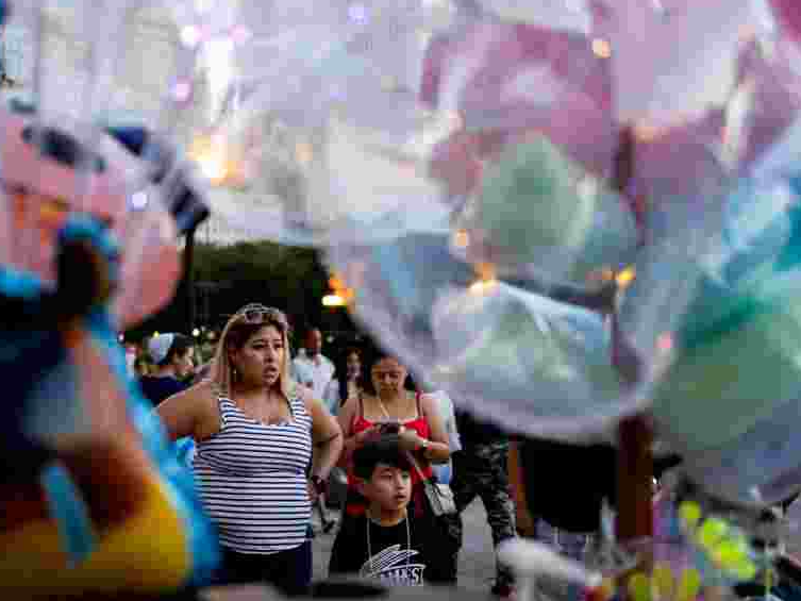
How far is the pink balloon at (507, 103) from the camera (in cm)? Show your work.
Edges: (423, 98), (611, 98)
True span: about 21.5 cm
Span in pixels = 611 - 423 = 188 px
Focal length: about 990 px
Depth = focal length * true span / span in pixels = 990 * 21.5 / 188 = 113.2 cm
